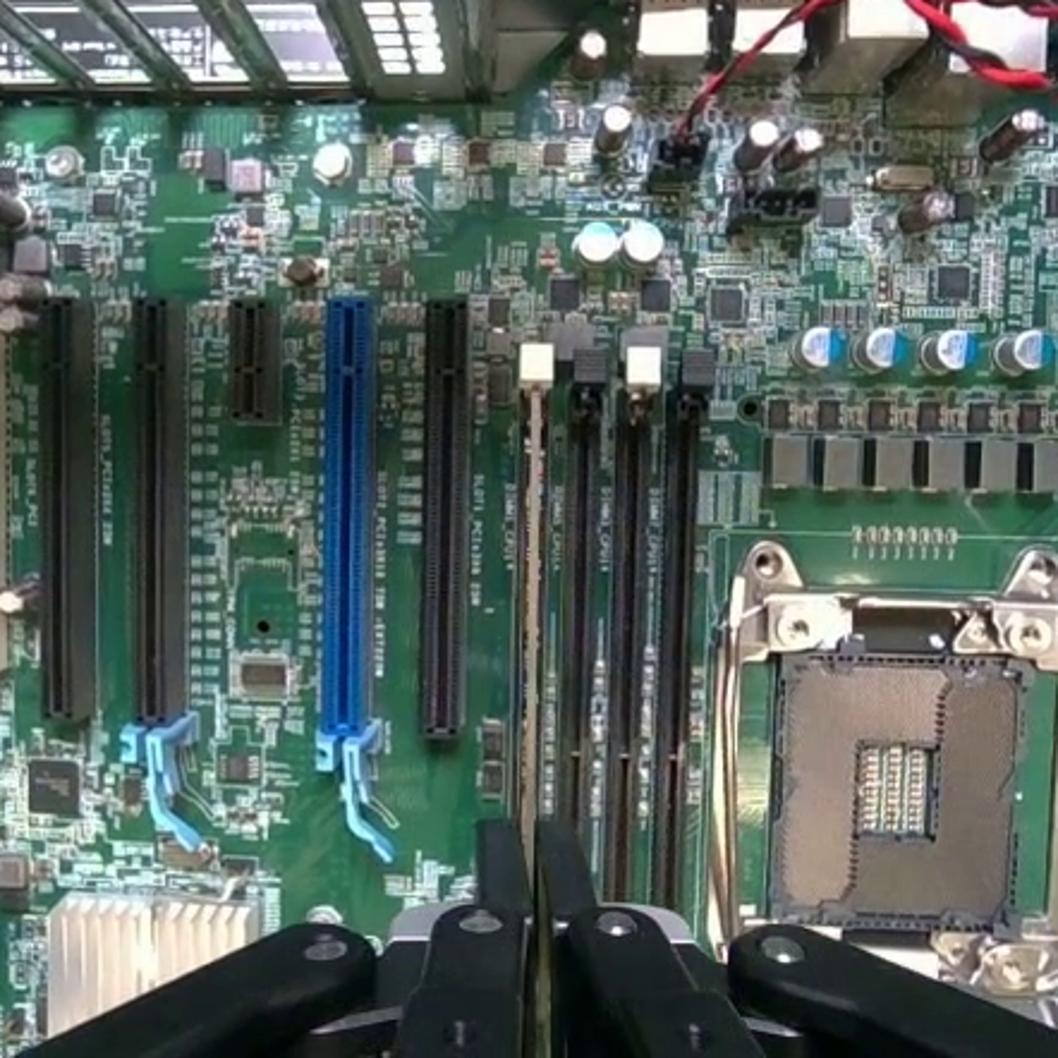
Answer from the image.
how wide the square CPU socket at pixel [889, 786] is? 5.1 centimetres
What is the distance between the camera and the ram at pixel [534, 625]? 20.1 centimetres
